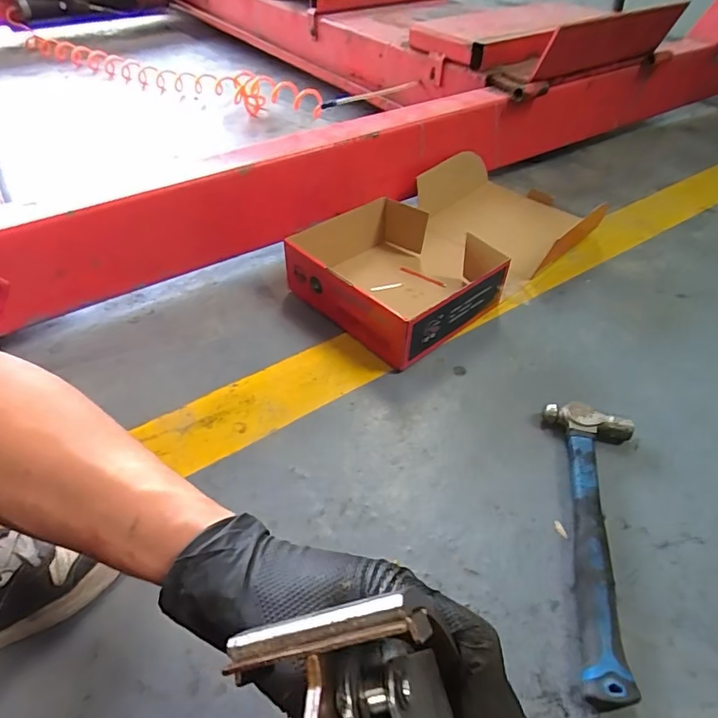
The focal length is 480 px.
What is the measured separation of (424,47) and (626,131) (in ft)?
1.868

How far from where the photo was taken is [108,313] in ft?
2.517

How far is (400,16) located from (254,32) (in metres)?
0.544

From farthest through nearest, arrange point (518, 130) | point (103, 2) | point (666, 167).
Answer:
point (103, 2), point (666, 167), point (518, 130)

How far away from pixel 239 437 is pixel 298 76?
1.304 m

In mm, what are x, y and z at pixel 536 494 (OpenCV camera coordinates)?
(198, 151, 541)

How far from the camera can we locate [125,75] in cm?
163.3

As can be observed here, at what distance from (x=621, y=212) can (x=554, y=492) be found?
0.707 m

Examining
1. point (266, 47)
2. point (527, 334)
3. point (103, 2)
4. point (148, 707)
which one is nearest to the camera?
point (148, 707)

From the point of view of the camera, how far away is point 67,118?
1.727 metres

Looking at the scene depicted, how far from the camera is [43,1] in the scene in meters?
1.734

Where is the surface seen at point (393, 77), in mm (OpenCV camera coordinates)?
(88, -722, 1241)

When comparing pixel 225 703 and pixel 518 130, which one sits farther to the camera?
pixel 518 130

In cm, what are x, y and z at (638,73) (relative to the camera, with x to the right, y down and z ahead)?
(65.7, -67.0, 113.6)

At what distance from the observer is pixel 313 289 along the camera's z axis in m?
0.744

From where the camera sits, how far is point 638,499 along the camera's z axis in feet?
1.761

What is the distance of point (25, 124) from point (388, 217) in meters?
1.638

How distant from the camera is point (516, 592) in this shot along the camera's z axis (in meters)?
0.472

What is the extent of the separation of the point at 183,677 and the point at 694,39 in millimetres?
1682

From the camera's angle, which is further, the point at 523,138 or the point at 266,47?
the point at 266,47

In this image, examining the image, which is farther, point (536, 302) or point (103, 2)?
point (103, 2)

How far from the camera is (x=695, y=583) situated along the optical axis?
0.474 meters

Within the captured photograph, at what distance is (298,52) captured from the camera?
1.447 meters
